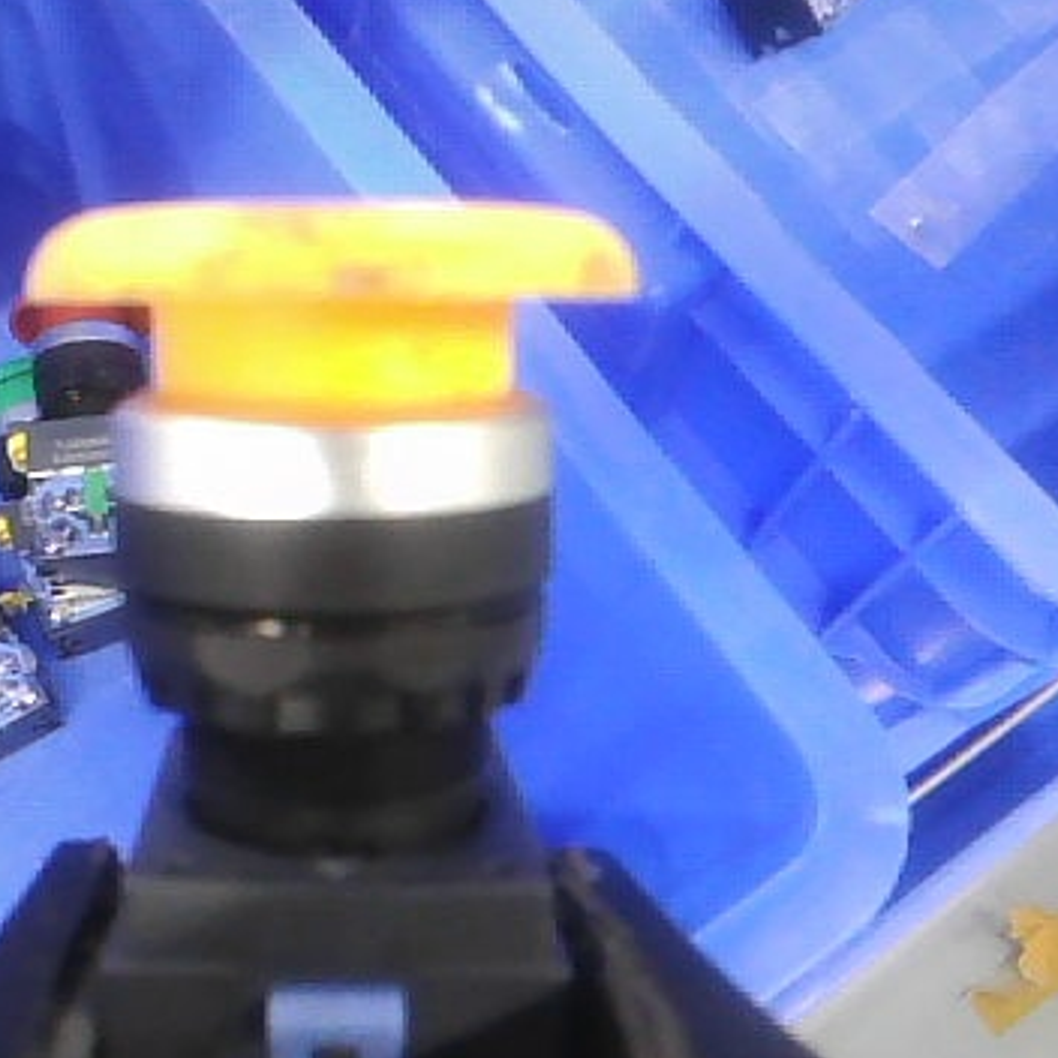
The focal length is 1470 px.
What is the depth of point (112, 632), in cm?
40.4
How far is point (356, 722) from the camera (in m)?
0.083
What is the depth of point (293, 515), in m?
0.080
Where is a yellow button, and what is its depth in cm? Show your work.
Position in the image: (299, 311)
Endpoints: (332, 202), (332, 419)
Apparent span = 419 - 202 = 217 px
True span: about 1.2 cm
Distance = focal length * true span / apparent span = 1470 * 1.2 / 217 = 8.1 cm
